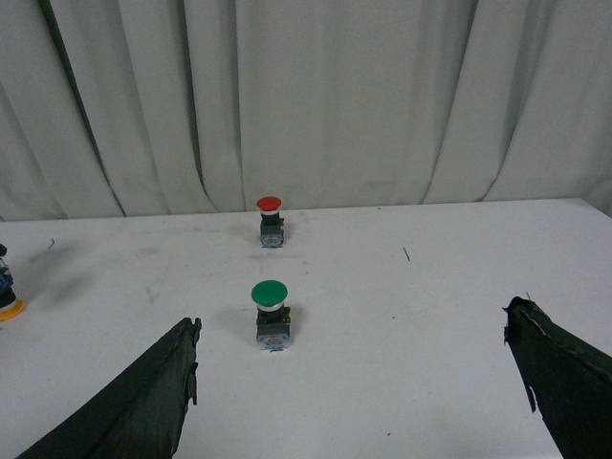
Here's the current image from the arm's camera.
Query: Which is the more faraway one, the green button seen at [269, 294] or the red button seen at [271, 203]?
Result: The red button
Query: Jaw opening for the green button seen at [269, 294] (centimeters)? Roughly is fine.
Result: Approximately 4 cm
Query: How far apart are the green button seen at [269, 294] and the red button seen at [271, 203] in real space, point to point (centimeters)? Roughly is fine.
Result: Approximately 23 cm
